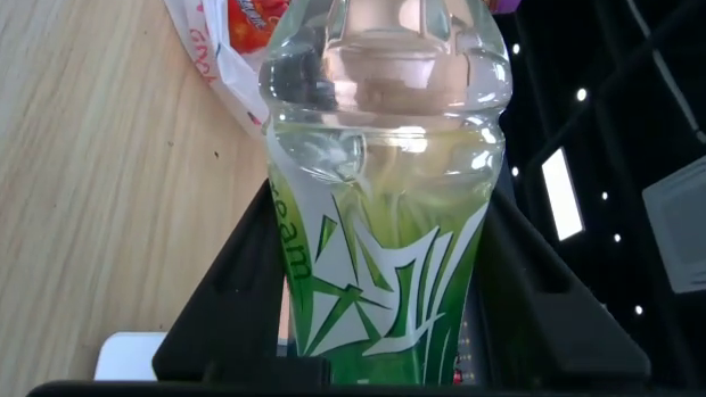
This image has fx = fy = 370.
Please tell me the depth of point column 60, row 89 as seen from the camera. 0.125 m.
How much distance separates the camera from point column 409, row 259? 0.090 m.
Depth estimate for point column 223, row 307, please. 0.076 m.
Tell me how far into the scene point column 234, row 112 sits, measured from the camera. 0.274 m.
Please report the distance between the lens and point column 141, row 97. 0.170 m.
